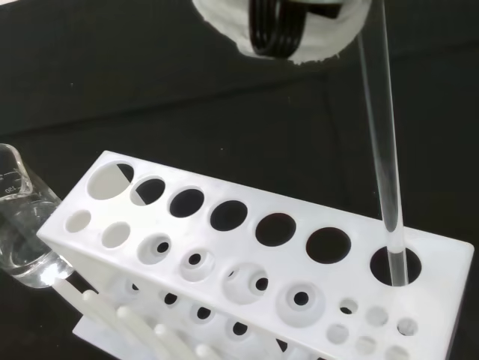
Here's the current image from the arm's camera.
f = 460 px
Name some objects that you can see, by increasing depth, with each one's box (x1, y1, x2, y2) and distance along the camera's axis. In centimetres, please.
1. white test tube rack: [38, 152, 474, 360]; 23.7 cm
2. glass beaker: [0, 144, 73, 288]; 31.0 cm

